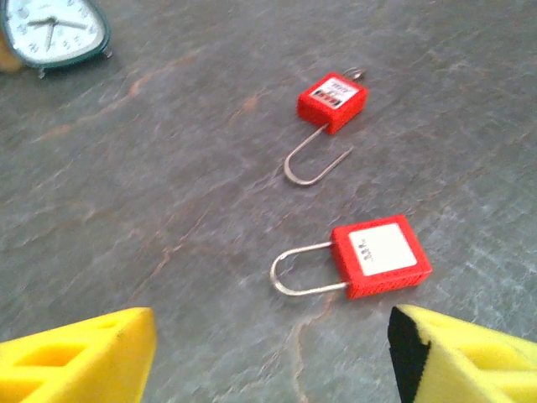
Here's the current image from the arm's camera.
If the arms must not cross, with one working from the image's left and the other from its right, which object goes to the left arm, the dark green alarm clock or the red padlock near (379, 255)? the dark green alarm clock
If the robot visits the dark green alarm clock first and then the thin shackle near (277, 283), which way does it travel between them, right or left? right
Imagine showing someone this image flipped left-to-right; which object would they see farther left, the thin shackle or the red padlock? the red padlock
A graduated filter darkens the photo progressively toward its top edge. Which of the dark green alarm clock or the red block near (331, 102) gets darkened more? the dark green alarm clock
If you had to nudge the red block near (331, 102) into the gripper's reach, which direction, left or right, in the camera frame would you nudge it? left
